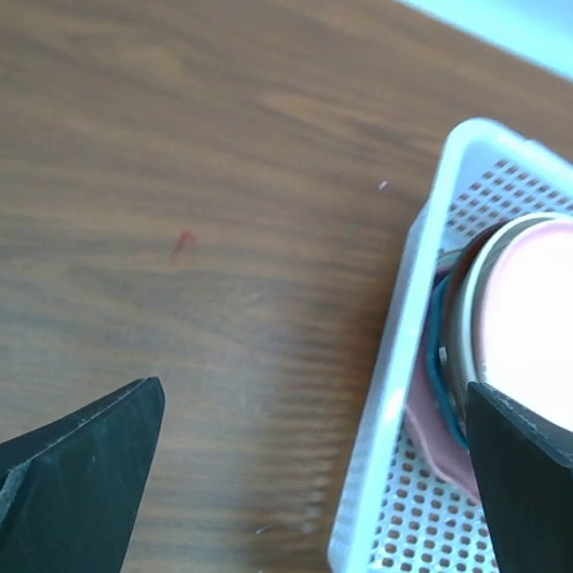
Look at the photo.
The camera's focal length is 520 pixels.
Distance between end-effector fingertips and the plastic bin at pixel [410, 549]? approximately 27.5 cm
